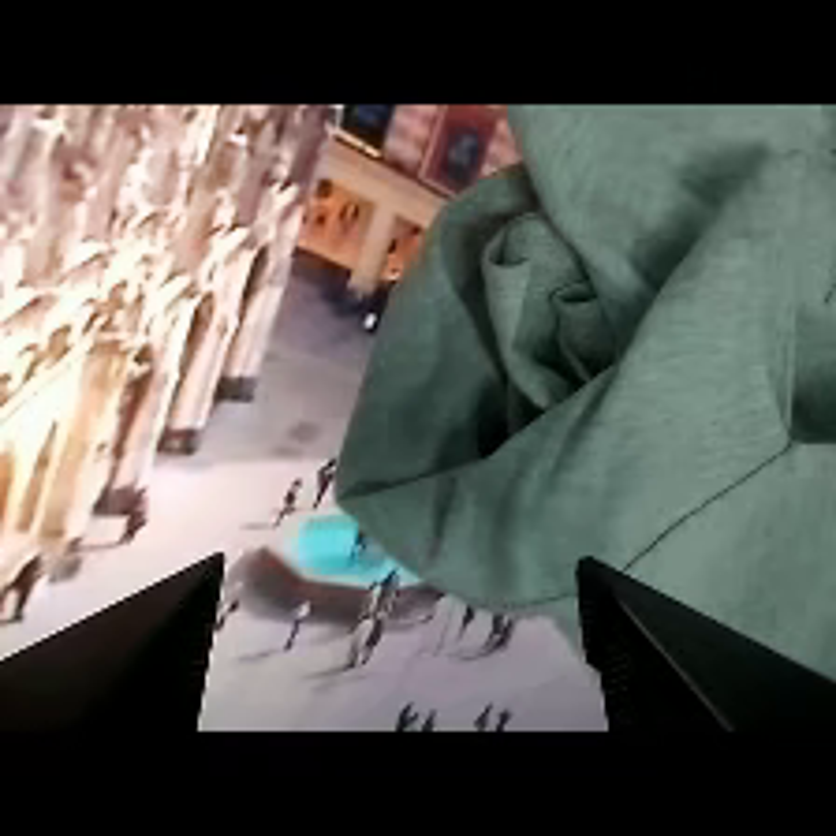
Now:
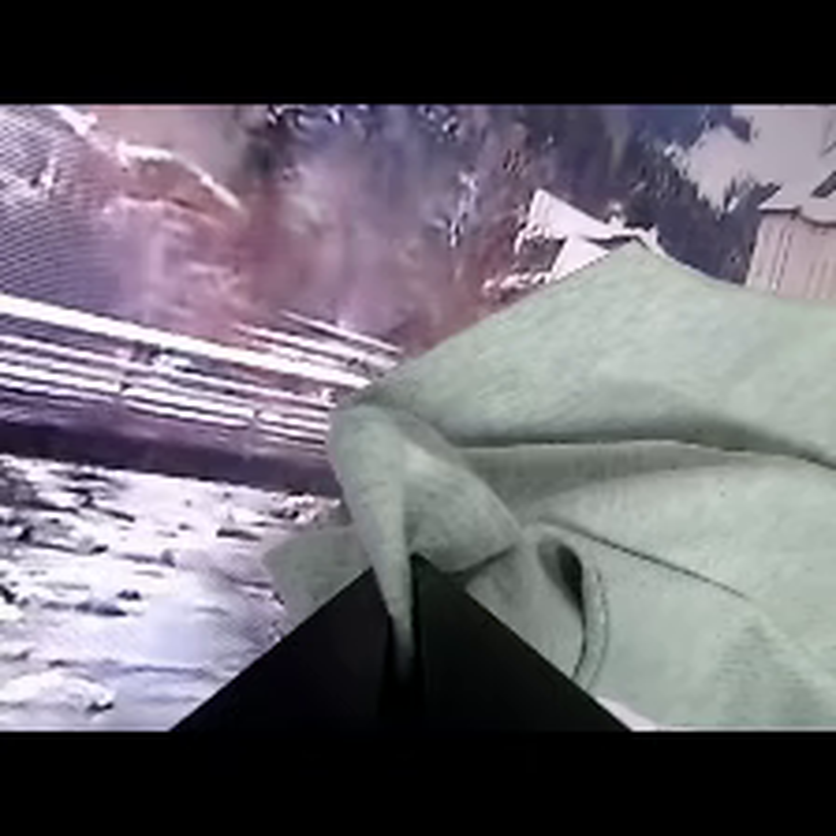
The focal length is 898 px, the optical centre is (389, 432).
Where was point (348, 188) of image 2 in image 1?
out of view
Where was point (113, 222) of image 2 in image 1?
out of view
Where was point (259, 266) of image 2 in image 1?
out of view
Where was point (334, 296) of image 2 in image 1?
out of view
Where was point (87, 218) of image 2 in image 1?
out of view
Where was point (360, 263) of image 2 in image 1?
out of view
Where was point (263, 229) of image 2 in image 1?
out of view
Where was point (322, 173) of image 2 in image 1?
out of view
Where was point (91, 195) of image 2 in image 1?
out of view
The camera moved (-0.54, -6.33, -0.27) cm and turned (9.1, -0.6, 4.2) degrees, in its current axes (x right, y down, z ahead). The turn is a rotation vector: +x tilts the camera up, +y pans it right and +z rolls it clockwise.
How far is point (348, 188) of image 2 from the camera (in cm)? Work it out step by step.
In image 1: out of view, so can't triangulate
Depth ~ 26.9 cm
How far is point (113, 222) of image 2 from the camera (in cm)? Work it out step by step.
In image 1: out of view, so can't triangulate
Depth ~ 23.8 cm
